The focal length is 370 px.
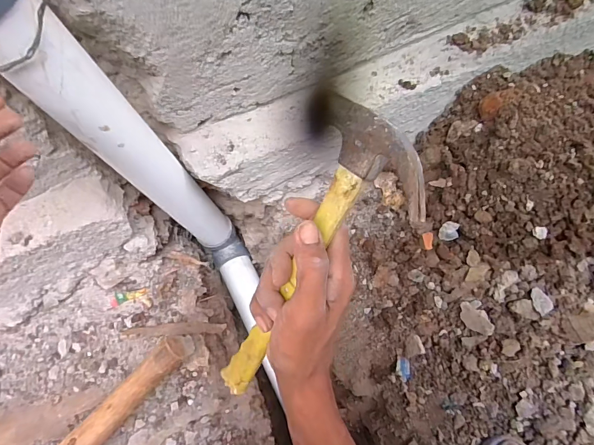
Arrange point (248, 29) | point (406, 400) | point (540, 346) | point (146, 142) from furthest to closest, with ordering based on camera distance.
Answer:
point (406, 400) > point (540, 346) > point (146, 142) > point (248, 29)

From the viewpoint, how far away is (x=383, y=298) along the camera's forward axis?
0.574m

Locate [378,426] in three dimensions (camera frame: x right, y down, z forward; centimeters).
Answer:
(13.1, 32.3, 57.7)

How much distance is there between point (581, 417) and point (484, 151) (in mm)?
390

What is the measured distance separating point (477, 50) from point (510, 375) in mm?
461

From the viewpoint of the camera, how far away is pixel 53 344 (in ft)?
1.903

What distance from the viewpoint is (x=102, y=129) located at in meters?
0.364

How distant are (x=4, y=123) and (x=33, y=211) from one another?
0.208 metres

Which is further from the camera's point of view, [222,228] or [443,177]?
[222,228]

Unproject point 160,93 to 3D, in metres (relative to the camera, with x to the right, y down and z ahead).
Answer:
(-0.147, -0.140, 0.420)

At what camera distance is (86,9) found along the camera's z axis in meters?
0.323

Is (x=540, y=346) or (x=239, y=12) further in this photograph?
(x=540, y=346)

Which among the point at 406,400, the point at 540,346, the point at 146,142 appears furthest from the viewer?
the point at 406,400

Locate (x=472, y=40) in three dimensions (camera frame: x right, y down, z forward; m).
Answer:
(0.249, -0.257, 0.504)

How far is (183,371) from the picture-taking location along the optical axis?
0.568 meters

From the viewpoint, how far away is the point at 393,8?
0.434 meters

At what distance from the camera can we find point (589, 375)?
481 mm

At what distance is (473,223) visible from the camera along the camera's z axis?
50.8 centimetres

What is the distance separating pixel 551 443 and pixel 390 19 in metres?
0.602

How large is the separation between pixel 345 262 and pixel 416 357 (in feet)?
1.124

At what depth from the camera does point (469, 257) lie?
519mm

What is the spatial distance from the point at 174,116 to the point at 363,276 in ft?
1.163

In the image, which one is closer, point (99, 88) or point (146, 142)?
point (99, 88)
